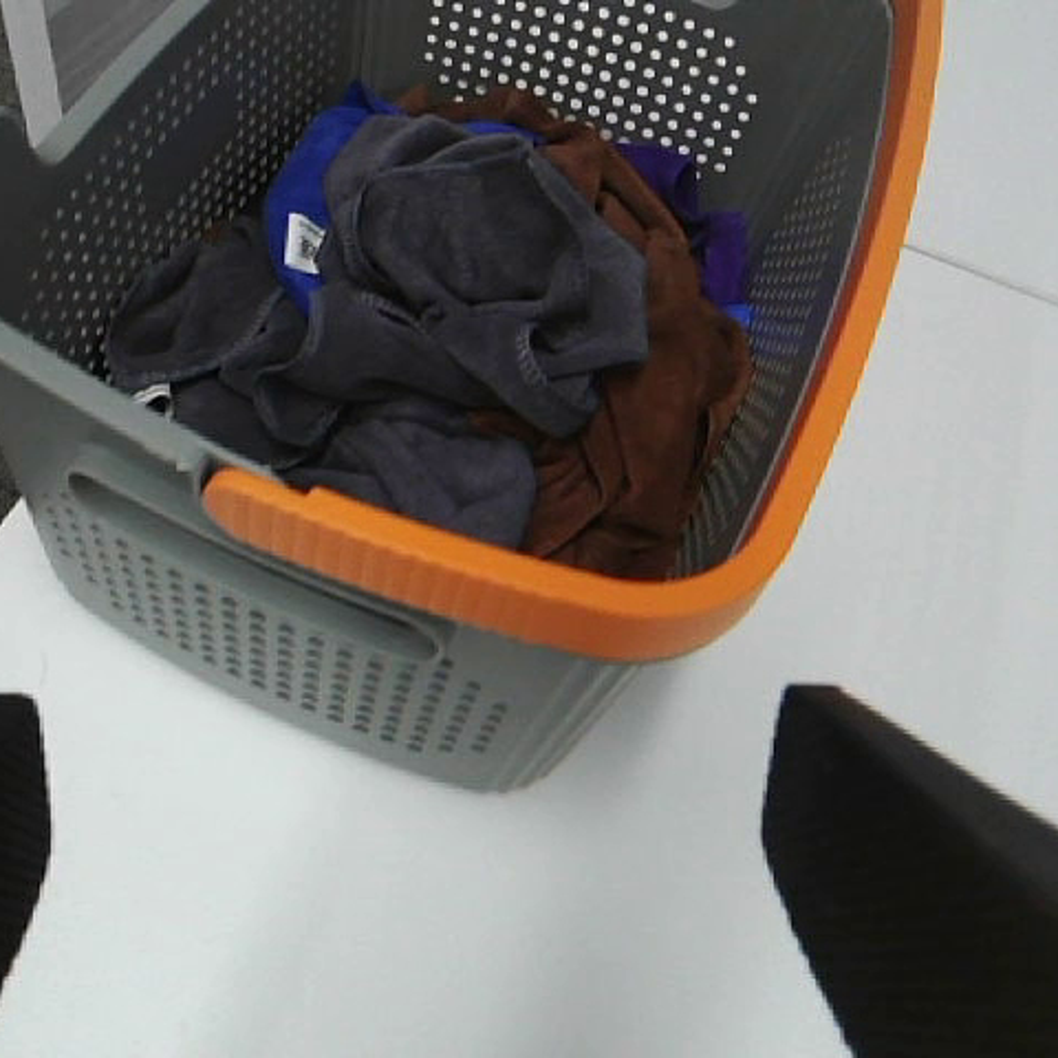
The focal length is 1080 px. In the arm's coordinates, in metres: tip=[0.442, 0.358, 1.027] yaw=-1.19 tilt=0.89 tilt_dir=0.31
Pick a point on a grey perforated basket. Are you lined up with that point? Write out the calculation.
Grey perforated basket: pixel (344, 651)
Where the gripper would land, going straight down: (307, 1000)
Gap right in the image ≈ 0.003 m
Gap up in the image ≈ 0.091 m
Image right, in the arm's axes = (cos(yaw), sin(yaw)) = (cos(-1.19), sin(-1.19)) = (0.372, -0.928)
Image up, in the arm's axes = (-sin(yaw), cos(yaw)) = (0.928, 0.372)
Move = gap right × image right + gap up × image up = 0.003 × (0.372, -0.928) + 0.091 × (0.928, 0.372) = (0.086, 0.031) m
New position = tip + move = (0.442, 0.358) + (0.086, 0.031) = (0.528, 0.389) m
Length of the move = √(0.086² + 0.031²) = 0.091 m
Lined up (within 0.02 m)? 0.091 ≥ 0.02, so no
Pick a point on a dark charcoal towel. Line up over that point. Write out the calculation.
Dark charcoal towel: pixel (444, 298)
Where the gripper would land, going straight down: (307, 1000)
Gap right in the image ≈ 0.040 m
Gap up in the image ≈ 0.250 m
Image right, in the arm's axes = (cos(yaw), sin(yaw)) = (cos(-1.19), sin(-1.19)) = (0.372, -0.928)
Image up, in the arm's axes = (-sin(yaw), cos(yaw)) = (0.928, 0.372)
Move = gap right × image right + gap up × image up = 0.040 × (0.372, -0.928) + 0.250 × (0.928, 0.372) = (0.247, 0.056) m
New position = tip + move = (0.442, 0.358) + (0.247, 0.056) = (0.689, 0.414) m
Length of the move = √(0.247² + 0.056²) = 0.253 m
Lined up before moving (within 0.02 m)? 0.253 ≥ 0.02, so no
